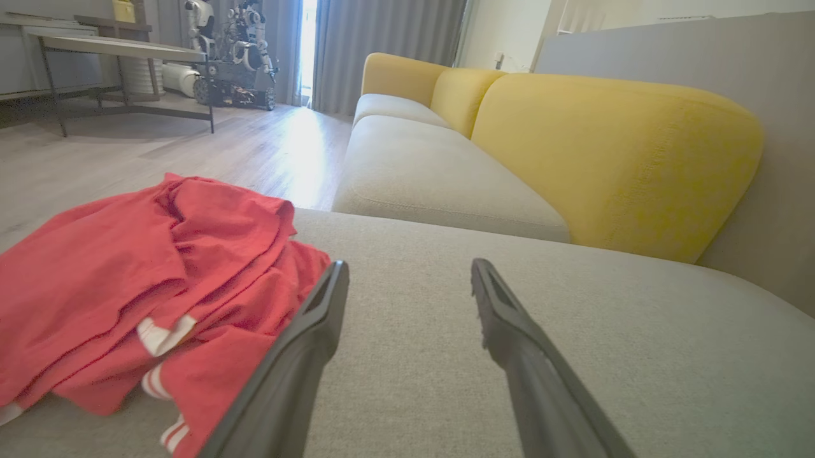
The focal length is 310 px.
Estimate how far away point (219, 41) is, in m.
2.81
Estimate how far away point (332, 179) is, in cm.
168.7
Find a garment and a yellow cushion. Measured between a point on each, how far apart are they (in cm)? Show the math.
Garment: pixel (156, 284), depth ≈ 18.2 cm
Yellow cushion: pixel (635, 153), depth ≈ 65.0 cm
Difference in the image plane ≈ 67.1 cm
Depth difference = 65.0 - 18.2 = 46.8 cm
Total distance = √(difference in the image plane² + depth difference²) = √(67.1² + 46.8²) = 81.8 cm
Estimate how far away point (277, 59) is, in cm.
321.9
